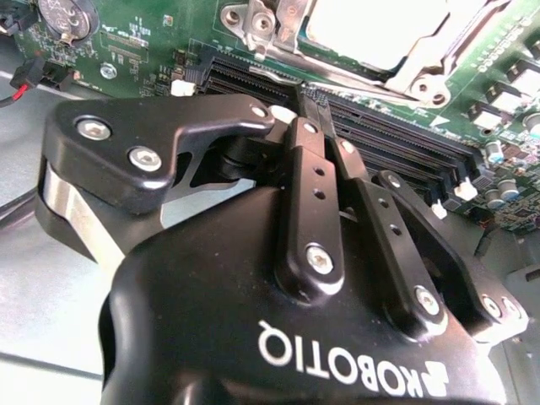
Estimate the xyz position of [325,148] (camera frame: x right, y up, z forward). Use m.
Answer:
(0.019, 0.018, 0.116)

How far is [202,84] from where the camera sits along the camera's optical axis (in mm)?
141

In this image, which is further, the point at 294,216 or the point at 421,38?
the point at 421,38

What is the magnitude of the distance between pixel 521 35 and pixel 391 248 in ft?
0.350

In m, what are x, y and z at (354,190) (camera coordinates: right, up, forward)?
(0.024, 0.003, 0.095)

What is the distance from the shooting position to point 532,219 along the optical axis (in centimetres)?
19.8

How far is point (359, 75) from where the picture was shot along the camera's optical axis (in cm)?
14.1

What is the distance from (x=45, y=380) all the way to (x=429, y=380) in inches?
4.32

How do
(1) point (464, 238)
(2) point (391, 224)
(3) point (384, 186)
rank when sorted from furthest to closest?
1. (1) point (464, 238)
2. (3) point (384, 186)
3. (2) point (391, 224)

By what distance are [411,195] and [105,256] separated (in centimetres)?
9.1

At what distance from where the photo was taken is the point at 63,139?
64 millimetres

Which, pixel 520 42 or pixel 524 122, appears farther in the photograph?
pixel 524 122

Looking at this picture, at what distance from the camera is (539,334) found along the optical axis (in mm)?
160

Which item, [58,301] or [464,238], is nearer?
[58,301]

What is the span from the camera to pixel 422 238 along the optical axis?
9.8 centimetres

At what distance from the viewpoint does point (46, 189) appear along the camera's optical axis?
0.243ft

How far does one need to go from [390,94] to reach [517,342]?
0.451 feet

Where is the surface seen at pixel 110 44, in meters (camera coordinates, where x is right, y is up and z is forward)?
(-0.071, 0.071, 0.149)

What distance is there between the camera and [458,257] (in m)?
0.090

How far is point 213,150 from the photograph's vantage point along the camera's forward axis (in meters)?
0.105

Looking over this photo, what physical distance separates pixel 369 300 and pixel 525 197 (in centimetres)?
17.1

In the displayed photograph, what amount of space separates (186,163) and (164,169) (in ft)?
0.085

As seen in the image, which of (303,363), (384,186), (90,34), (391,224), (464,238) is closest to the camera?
(303,363)
